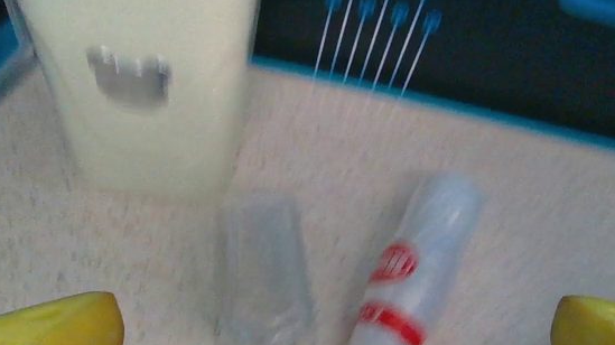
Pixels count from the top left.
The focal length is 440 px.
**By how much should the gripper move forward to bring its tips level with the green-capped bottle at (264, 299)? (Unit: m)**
about 0.163 m

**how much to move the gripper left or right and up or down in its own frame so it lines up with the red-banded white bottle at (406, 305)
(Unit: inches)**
right: 1.8 in, down: 5.6 in

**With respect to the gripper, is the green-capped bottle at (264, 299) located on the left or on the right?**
left

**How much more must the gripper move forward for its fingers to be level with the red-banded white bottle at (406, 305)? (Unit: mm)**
about 144 mm

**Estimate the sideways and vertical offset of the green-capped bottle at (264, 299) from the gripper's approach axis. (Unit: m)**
left: 0.050 m, down: 0.158 m

